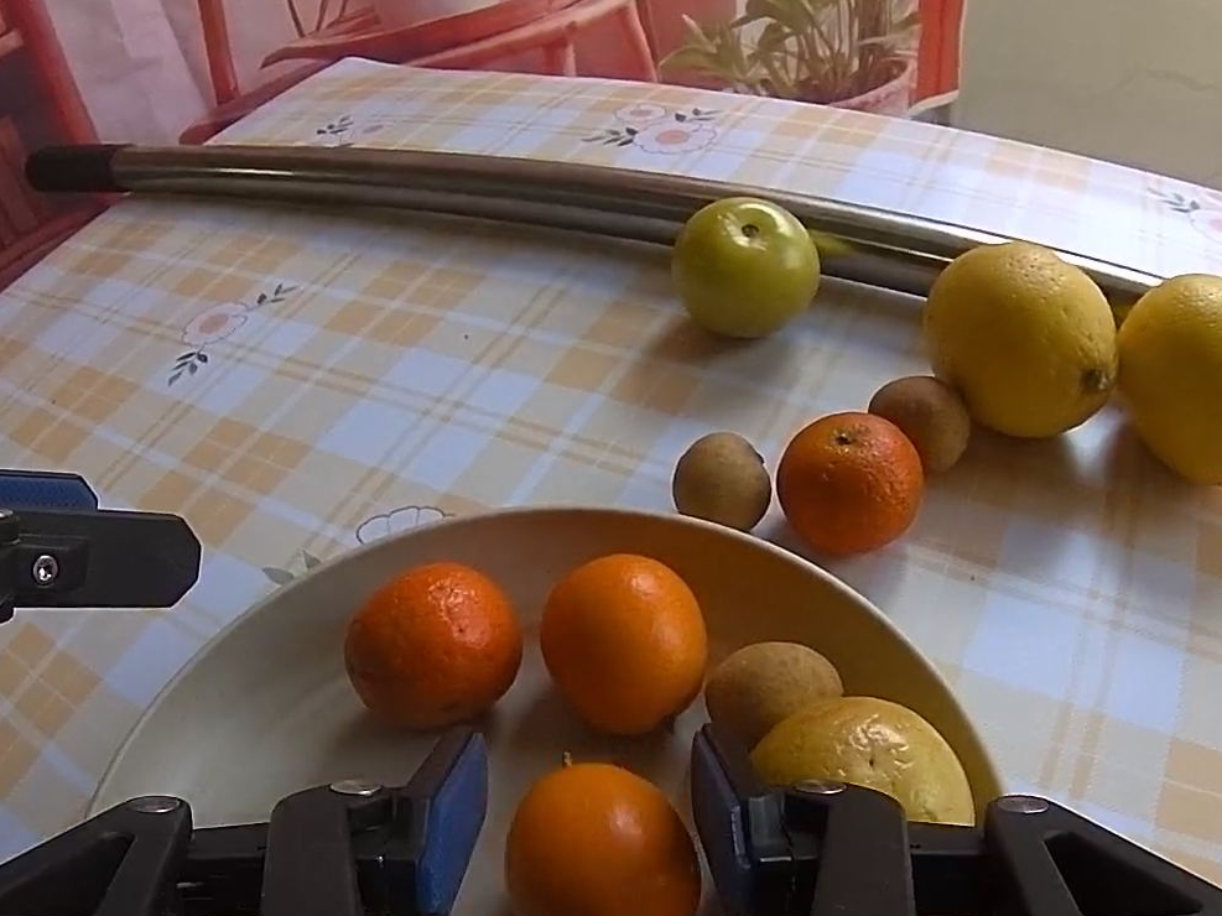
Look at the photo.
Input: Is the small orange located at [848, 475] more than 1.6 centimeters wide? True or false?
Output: True.
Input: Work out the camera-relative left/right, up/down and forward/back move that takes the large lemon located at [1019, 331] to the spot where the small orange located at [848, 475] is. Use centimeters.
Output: left 5.1, down 4.0, back 0.3
